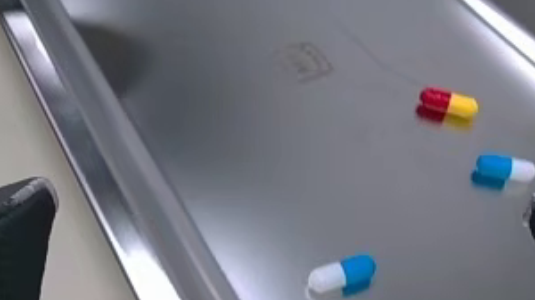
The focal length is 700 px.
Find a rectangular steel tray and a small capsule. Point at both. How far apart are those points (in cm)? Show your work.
Rectangular steel tray: pixel (230, 2), depth ~ 29.3 cm
Small capsule: pixel (350, 275), depth ~ 20.3 cm
Offset across the image ~ 10.6 cm
Depth offset = 29.3 - 20.3 = 9.0 cm
Distance = sqrt(offset across the image**2 + depth offset**2) = sqrt(10.6**2 + 9.0**2) = 13.9 cm
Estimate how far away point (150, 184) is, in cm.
22.8
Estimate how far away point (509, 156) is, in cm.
24.1
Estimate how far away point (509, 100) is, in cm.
25.9
